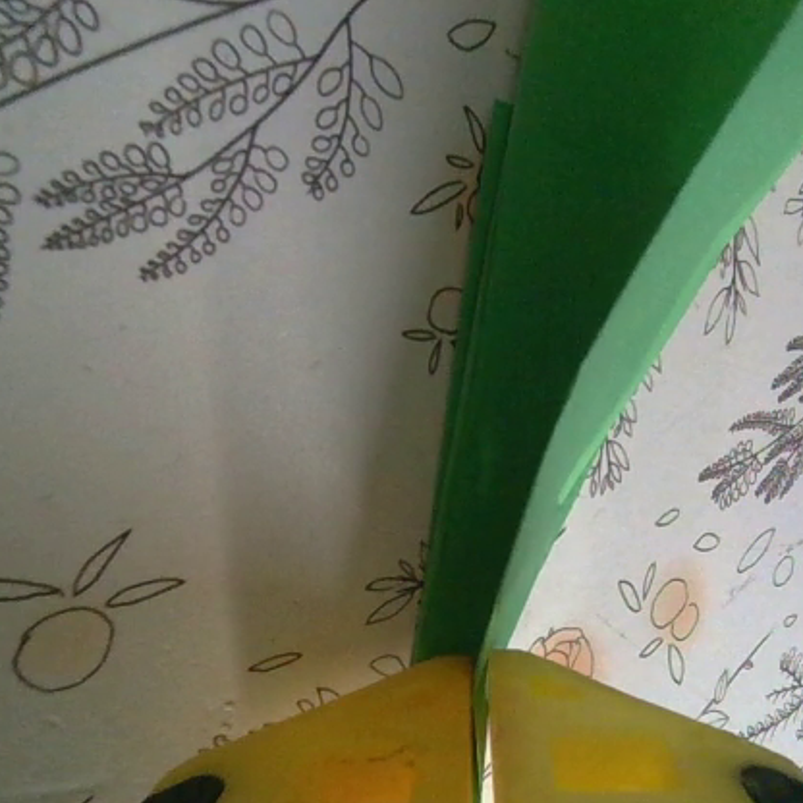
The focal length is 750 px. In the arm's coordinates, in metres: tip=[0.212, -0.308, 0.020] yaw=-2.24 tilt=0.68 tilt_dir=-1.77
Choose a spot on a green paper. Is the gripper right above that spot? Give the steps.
Green paper: at (682, 70)
Spot straight below the gripper: (458, 672)
Error right in the picture ≈ 0.028 m
Error up in the picture ≈ 0.076 m
Picture right, in the arm's axes = (cos(yaw), sin(yaw)) = (cos(-2.24), sin(-2.24)) = (-0.620, -0.784)
Picture up, in the arm's axes = (-sin(yaw), cos(yaw)) = (0.784, -0.620)
Move = error right × picture right + error up × picture up = 0.028 × (-0.620, -0.784) + 0.076 × (0.784, -0.620) = (0.042, -0.069) m
New position = tip + move = (0.212, -0.308) + (0.042, -0.069) = (0.254, -0.377) m
Length of the move = √(0.042² + (-0.069)²) = 0.081 m
Lined up (within 0.02 m)? 0.081 ≥ 0.02, so no
